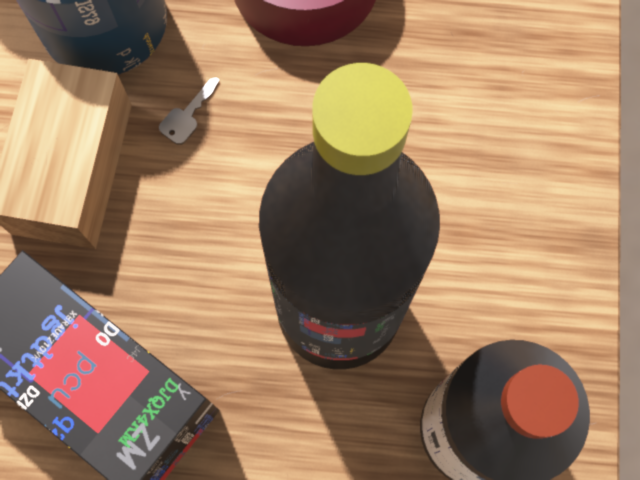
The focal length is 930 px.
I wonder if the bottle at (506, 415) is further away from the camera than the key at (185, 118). no
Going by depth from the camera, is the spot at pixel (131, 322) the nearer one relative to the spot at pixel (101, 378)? no
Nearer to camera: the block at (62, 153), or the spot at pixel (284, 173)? the spot at pixel (284, 173)
